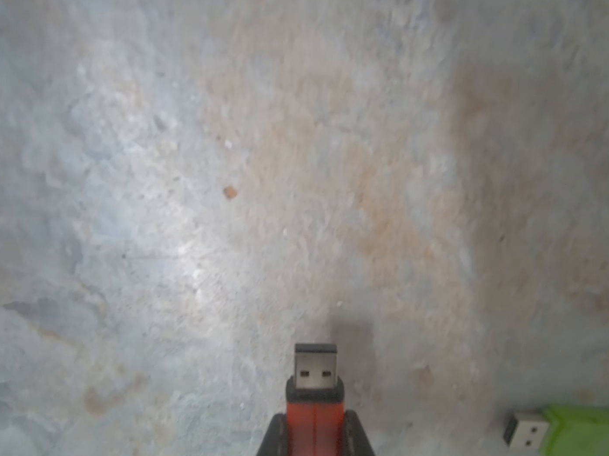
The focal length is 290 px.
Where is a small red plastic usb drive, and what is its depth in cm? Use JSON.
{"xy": [314, 384], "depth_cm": 8.4}
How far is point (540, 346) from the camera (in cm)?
10.3
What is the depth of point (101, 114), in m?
0.082
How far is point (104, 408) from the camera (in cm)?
11.5
